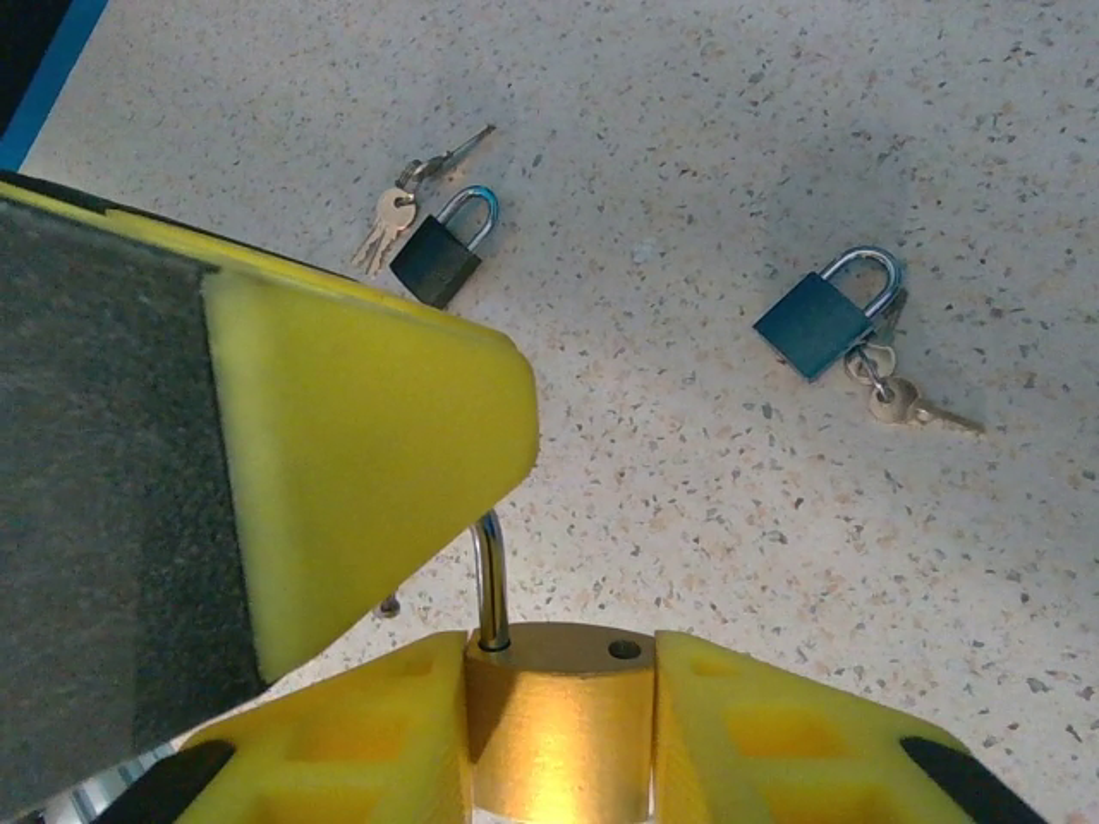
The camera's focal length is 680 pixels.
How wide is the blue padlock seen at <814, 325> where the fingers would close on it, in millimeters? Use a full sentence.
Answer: Side to side, the width of the blue padlock seen at <814, 325> is about 25 mm.
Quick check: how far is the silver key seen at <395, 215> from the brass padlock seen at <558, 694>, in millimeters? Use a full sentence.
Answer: The 3D distance between the silver key seen at <395, 215> and the brass padlock seen at <558, 694> comes to 250 mm.
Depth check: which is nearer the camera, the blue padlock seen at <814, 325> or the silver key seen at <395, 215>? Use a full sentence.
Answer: Between the blue padlock seen at <814, 325> and the silver key seen at <395, 215>, the one closer to the camera is the blue padlock.
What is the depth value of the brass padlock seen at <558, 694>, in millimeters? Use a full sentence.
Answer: The camera is separated from the brass padlock seen at <558, 694> by 80 mm.
